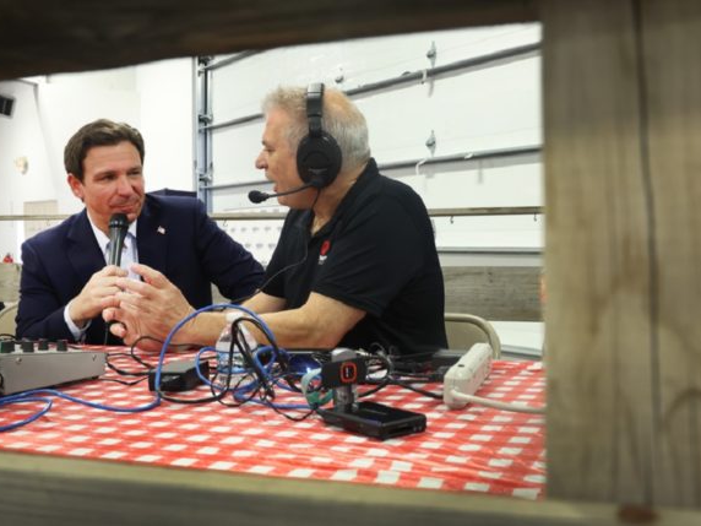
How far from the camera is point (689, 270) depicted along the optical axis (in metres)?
0.33

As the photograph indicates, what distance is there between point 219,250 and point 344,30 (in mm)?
1799

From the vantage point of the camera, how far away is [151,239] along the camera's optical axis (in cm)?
201

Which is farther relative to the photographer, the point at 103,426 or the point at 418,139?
the point at 418,139

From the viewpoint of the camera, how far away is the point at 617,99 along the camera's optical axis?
340 millimetres

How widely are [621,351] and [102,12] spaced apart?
1.09ft

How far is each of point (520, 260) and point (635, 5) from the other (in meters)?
3.23

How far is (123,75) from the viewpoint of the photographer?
8252 millimetres

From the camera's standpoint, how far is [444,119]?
12.9ft

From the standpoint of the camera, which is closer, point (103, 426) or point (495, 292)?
point (103, 426)

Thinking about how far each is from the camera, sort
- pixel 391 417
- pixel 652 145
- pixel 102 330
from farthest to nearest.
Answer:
pixel 102 330, pixel 391 417, pixel 652 145

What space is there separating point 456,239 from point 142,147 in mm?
2180

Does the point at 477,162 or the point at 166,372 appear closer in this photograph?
the point at 166,372

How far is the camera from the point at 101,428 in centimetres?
81

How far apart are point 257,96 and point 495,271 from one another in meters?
3.87

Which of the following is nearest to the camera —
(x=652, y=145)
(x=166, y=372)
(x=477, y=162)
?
(x=652, y=145)

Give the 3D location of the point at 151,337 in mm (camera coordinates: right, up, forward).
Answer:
(-437, -164, 1481)

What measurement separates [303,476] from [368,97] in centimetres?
412

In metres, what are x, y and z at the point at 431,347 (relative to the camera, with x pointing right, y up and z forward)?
(0.19, -0.19, 1.52)

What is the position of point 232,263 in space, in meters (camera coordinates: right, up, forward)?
(-0.37, 0.00, 2.14)

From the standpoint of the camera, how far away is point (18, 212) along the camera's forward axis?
10.2 metres

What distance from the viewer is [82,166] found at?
199 cm

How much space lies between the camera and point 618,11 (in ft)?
1.11
